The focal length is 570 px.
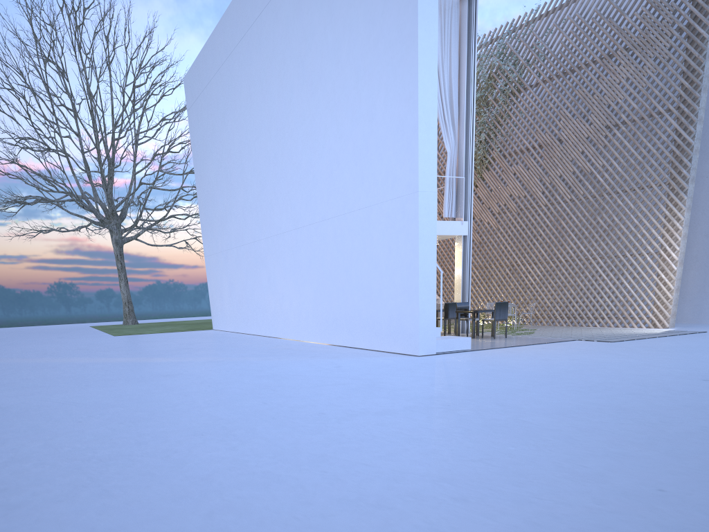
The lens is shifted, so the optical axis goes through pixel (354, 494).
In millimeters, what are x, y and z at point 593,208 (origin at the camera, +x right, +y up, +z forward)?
(3758, 4507, 8951)

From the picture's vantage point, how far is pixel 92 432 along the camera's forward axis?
277cm

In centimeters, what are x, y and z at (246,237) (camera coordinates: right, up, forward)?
(-170, 403, 894)

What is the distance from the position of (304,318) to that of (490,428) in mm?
5548

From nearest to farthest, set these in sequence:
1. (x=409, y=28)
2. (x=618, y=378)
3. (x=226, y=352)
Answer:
(x=618, y=378)
(x=409, y=28)
(x=226, y=352)

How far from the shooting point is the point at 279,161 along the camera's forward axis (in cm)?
729

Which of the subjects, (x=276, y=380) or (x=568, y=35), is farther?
(x=568, y=35)

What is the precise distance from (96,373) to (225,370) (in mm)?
1258

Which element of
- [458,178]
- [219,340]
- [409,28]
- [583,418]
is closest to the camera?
[583,418]

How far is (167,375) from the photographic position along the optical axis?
4.83m

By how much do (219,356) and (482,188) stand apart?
569 centimetres

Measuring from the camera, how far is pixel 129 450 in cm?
240

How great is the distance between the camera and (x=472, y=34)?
262 inches

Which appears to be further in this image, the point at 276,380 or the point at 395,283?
the point at 395,283

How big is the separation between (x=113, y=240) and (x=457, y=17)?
39.3ft

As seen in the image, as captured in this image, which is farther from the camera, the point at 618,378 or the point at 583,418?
the point at 618,378

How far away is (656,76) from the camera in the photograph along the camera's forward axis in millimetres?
6701

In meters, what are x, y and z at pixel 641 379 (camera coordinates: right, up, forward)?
(1.80, 0.72, 3.58)

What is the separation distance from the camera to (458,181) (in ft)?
23.7

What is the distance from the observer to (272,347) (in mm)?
7045

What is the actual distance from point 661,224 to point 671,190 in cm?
37

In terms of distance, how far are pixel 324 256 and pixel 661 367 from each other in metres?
4.12

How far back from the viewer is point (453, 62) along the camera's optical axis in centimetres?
677
